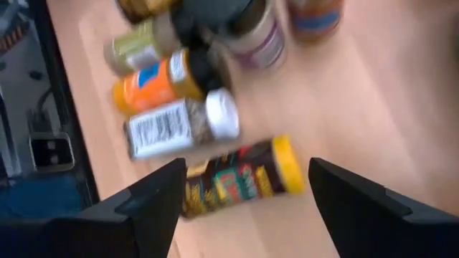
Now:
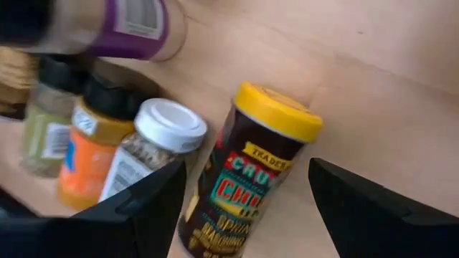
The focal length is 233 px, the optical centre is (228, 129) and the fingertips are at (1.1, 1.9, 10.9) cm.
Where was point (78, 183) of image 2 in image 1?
[136, 96]
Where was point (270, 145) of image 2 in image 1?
[272, 179]
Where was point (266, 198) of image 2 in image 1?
[242, 201]
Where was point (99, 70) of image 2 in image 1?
[212, 49]
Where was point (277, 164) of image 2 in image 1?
[266, 190]
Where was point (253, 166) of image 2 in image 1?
[253, 180]
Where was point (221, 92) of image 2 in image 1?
[264, 122]
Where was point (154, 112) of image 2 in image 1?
[223, 101]
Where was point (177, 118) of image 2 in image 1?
[230, 115]
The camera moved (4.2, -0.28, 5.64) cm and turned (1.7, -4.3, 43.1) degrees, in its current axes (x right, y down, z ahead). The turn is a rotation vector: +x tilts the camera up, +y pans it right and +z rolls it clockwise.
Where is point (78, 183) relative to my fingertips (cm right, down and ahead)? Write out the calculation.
Match in image 1: (136, 96)
Lens distortion: small
Corrected for the turn = (136, 96) rotated by (-1.7, 4.3, -43.1) degrees = (159, 167)
Parallax in x = 159 - 78 = 81 px
Pixels from centre = 159 - 228 = -69 px
Depth = (focal length · move right - pixels from centre · move ahead) / parallax = (233 · 4.2 - (-69) · 5.64) / 81 = (978.6 - (-389.16)) / 81 = 1367.76 / 81 = 16.9 cm
Right of the camera = (x - centre x) · depth / focal length = (78 - 228) · 16.9 / 233 = -10.9 cm
Down from the camera = (y - centre y) · depth / focal length = (183 - 129) · 16.9 / 233 = 3.9 cm
Offset = (right, down, depth) - fingertips = (-10.9, 3.9, 16.9) - (1.1, 1.9, 10.9) = (-12.0, 2.0, 6.0) cm
Would the fingertips close on that exact spot? no
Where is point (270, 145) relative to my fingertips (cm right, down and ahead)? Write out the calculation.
Match in image 1: (272, 179)
Lens distortion: small
Corrected for the turn = (272, 179) rotated by (-1.7, 4.3, -43.1) degrees = (315, 136)
Parallax in x = 315 - 270 = 45 px
Pixels from centre = 315 - 228 = 87 px
Depth = (focal length · move right - pixels from centre · move ahead) / parallax = (233 · 4.2 - 87 · 5.64) / 45 = (978.6 - 490.68) / 45 = 487.92 / 45 = 10.8 cm
Right of the camera = (x - centre x) · depth / focal length = (270 - 228) · 10.8 / 233 = 1.9 cm
Down from the camera = (y - centre y) · depth / focal length = (145 - 129) · 10.8 / 233 = 0.7 cm
Offset = (right, down, depth) - fingertips = (1.9, 0.7, 10.8) - (1.1, 1.9, 10.9) = (0.8, -1.2, -0.1) cm
Would the fingertips close on that exact spot? maybe
